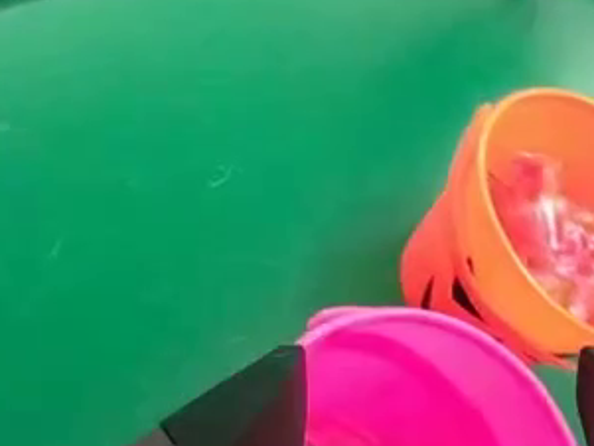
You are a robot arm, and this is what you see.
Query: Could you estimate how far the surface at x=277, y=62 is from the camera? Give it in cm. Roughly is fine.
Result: 44 cm.
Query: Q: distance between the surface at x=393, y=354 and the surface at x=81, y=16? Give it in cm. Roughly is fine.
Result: 28 cm.
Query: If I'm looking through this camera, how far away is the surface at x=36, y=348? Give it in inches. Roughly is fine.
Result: 12 in.
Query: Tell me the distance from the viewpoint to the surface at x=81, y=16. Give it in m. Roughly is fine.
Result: 0.40 m.
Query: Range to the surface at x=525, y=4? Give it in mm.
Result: 567 mm.
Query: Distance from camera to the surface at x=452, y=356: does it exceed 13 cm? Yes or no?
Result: Yes.
